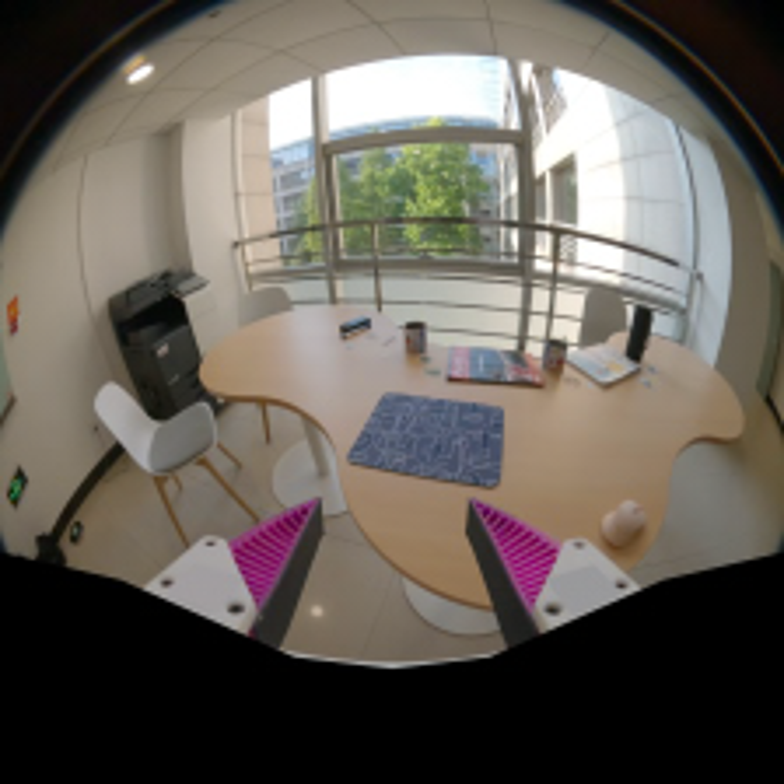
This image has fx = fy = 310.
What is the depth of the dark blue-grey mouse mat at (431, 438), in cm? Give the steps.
Physical size ≈ 30.2 cm
Opposite edges: (362, 428), (500, 448)
Size in the image = √((500 - 362)² + (448 - 428)²) = 139 px
Depth = focal length · physical size / size in the image = 310 · 30.2 / 139 = 67.4 cm
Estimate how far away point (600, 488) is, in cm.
46.9
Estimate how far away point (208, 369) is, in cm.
100.9
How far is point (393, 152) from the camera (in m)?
1.73
